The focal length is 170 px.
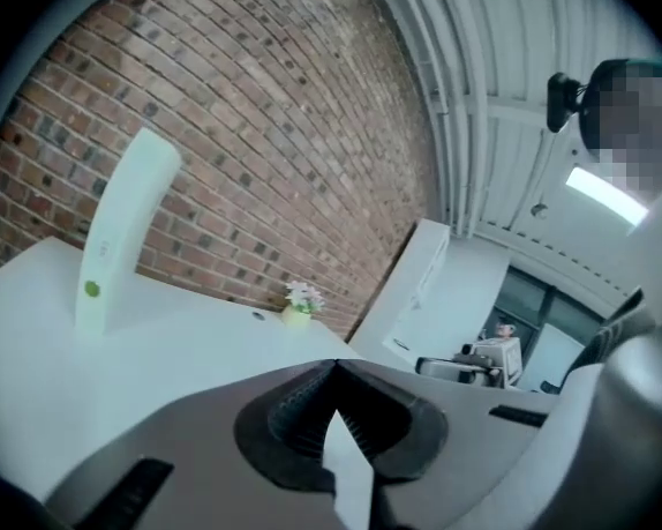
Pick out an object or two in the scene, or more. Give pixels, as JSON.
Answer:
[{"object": "box", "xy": [117, 238]}]

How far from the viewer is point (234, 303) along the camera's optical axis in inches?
24.60

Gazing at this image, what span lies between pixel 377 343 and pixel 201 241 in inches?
53.52

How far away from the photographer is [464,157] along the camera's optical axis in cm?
119.7

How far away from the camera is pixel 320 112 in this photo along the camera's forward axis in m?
0.568

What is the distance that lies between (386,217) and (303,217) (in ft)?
2.304

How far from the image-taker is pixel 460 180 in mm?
1439

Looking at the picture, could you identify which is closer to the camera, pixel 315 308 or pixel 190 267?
pixel 190 267

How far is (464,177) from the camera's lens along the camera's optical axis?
138.7cm

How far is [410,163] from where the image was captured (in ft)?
3.719

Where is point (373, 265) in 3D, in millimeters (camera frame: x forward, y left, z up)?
(1318, -325, 1)

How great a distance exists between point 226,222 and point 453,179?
2.099 meters

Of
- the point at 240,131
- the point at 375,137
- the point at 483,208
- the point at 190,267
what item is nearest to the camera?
the point at 240,131

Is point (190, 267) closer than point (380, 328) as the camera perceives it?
Yes

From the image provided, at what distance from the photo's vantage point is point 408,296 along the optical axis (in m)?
1.327

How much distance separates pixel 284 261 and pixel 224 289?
27.1 centimetres

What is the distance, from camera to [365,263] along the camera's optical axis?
48.47 inches

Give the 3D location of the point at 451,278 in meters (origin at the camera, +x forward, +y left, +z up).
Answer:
(2.178, -1.733, -0.186)
